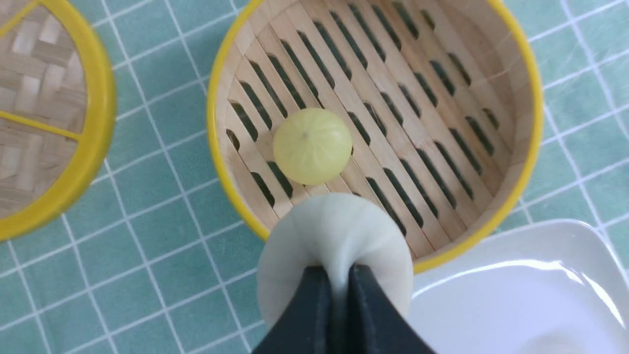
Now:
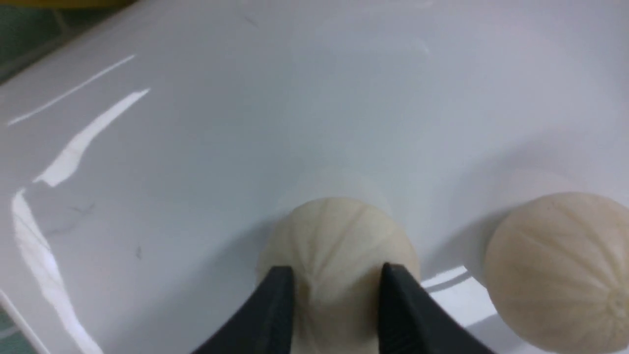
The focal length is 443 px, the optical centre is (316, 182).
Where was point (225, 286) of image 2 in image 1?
out of view
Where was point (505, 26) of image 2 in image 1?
[541, 285]
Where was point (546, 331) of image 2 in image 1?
out of view
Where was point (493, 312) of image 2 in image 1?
out of view
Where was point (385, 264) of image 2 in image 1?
on the gripper
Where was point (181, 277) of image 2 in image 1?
out of view
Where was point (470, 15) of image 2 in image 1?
[525, 280]
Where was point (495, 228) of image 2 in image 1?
out of view
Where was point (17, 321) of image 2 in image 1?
out of view
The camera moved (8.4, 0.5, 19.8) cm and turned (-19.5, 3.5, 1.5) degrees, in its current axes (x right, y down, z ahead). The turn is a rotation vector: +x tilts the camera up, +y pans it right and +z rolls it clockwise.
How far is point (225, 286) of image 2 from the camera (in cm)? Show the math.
Match in image 1: out of view, so can't triangulate
Estimated depth ≈ 15.9 cm
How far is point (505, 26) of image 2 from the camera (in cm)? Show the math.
Match in image 1: (541, 285)
Lens distortion: small
Corrected for the turn = (541, 285) rotated by (19.5, -3.5, -1.5) degrees = (505, 126)
Parallax in y = 126 - 26 = 100 px
Pixels from centre = 126 - 182 = -56 px
Depth = (focal length · move down - pixels from centre · move ahead) / parallax = (443 · 0.5 - (-56) · 19.8) / 100 = (221.5 - (-1108.8)) / 100 = 1330.3 / 100 = 13.3 cm
